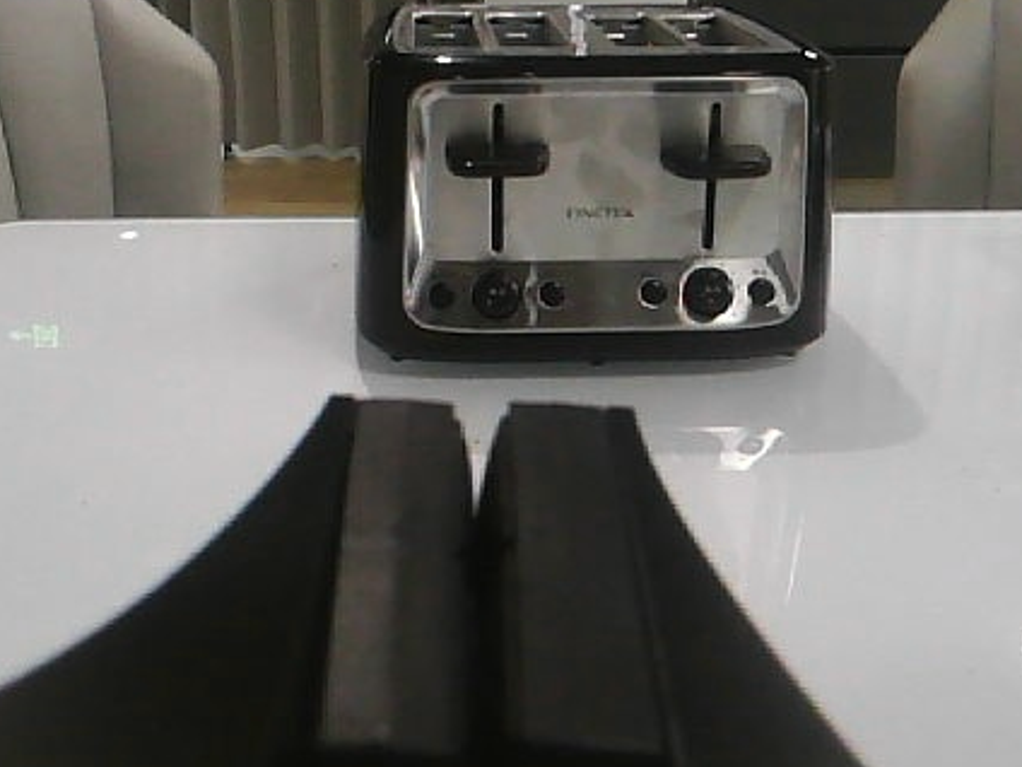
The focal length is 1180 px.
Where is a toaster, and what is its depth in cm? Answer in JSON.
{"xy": [594, 182], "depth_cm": 62.8}
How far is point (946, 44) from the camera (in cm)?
157.9
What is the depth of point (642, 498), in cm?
10.0
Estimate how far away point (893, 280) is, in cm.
79.2
